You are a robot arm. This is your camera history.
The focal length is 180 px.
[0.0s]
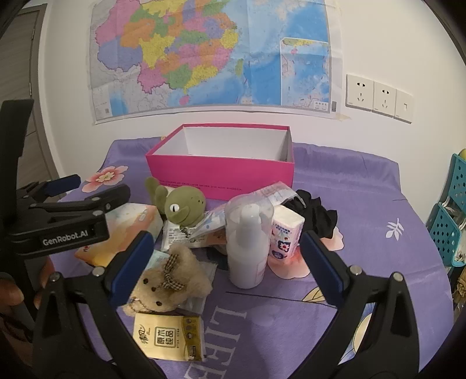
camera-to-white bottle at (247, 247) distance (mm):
151
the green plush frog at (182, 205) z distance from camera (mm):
246
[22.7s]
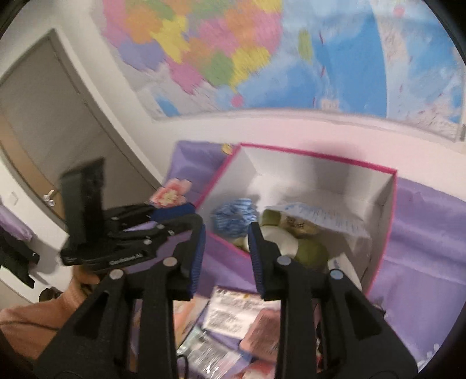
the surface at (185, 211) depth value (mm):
229
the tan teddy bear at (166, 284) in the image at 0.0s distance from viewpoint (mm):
155
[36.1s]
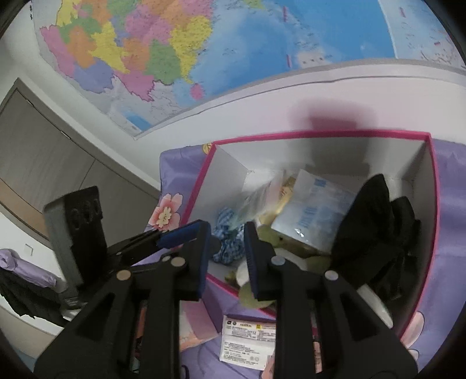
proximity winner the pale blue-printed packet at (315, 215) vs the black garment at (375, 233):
black garment
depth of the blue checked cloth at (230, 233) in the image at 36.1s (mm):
269
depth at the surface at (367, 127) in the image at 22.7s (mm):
194
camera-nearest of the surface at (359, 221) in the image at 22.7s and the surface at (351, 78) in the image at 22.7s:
surface at (351, 78) in the image at 22.7s
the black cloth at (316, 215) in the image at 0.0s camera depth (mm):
228
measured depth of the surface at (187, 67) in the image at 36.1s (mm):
216
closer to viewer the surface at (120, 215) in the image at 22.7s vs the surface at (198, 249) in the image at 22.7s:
surface at (198, 249) in the image at 22.7s
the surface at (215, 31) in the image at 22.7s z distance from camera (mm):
223
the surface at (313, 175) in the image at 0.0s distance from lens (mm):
420
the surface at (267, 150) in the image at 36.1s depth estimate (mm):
235
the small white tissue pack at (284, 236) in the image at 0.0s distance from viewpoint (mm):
195
